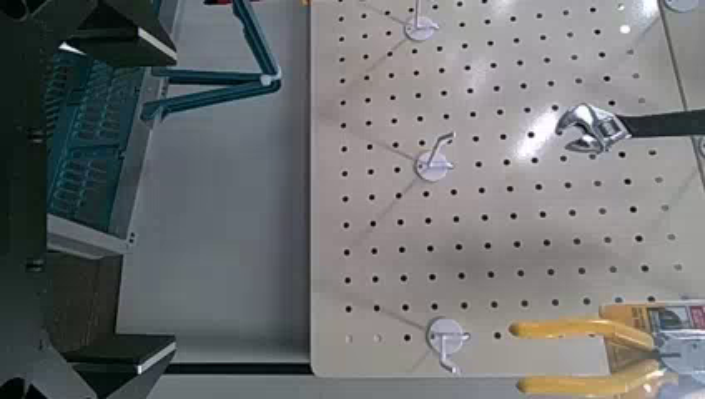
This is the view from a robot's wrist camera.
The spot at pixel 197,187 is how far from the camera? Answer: 459 millimeters
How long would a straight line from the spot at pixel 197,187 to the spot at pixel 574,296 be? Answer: 442 millimeters
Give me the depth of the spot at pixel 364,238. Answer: 380 millimeters
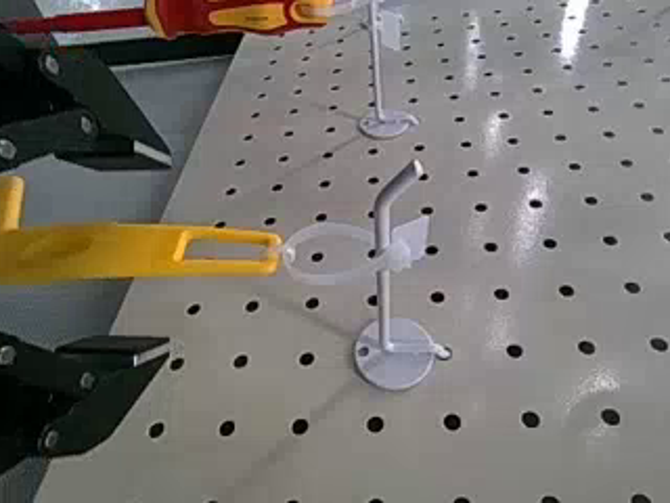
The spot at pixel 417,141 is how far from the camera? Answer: 286 millimeters
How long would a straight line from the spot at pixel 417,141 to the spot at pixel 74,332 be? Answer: 234 millimeters
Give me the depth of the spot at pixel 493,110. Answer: 299 millimeters
